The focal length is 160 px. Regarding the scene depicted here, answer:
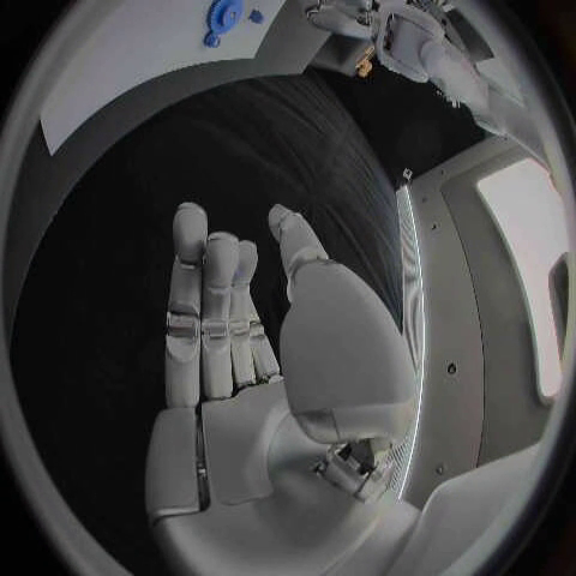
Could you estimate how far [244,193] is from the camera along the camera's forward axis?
0.714 metres

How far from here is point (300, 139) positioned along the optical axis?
1023 millimetres

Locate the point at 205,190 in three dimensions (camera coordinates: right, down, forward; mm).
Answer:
(-328, -334, 598)

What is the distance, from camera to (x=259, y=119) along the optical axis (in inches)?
32.44

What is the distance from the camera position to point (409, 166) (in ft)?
6.850

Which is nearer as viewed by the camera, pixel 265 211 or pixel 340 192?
pixel 265 211

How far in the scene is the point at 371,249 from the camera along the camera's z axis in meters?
1.404

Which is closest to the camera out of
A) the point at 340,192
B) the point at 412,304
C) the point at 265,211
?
the point at 265,211

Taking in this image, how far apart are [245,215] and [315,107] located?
141.2 cm

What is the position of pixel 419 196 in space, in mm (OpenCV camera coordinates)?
(2367, -1285, 2057)

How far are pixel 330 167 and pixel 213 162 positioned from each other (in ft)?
3.213

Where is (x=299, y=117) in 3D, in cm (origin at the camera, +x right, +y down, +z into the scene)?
(13.5, -114.2, 106.1)

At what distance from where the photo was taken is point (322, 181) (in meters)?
1.088

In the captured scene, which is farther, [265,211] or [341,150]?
[341,150]

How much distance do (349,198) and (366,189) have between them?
1.691ft

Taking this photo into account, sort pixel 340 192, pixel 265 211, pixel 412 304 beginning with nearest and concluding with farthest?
1. pixel 265 211
2. pixel 340 192
3. pixel 412 304

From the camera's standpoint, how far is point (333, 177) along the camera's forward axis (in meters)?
1.186

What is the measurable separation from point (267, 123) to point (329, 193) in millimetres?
605

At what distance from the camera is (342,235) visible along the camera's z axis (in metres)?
1.141

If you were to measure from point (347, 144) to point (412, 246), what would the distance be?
1.538m

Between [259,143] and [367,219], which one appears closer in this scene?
[259,143]

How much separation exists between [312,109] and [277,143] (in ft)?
2.628

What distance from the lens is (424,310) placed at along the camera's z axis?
1.625 meters
